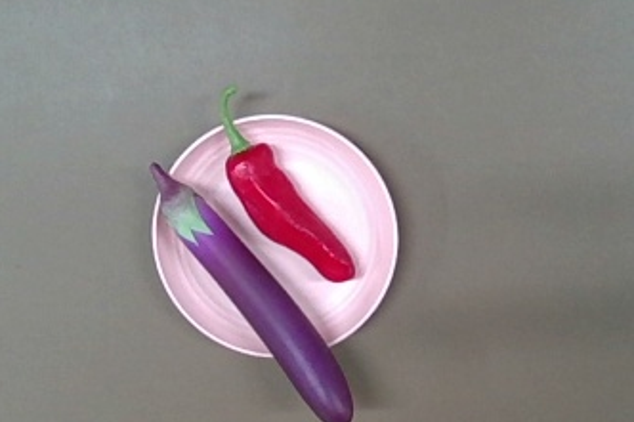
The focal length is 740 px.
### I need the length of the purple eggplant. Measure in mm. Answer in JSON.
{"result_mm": 247}

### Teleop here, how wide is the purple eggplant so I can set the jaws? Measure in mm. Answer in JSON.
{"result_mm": 36}

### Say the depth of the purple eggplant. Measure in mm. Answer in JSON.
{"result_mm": 579}

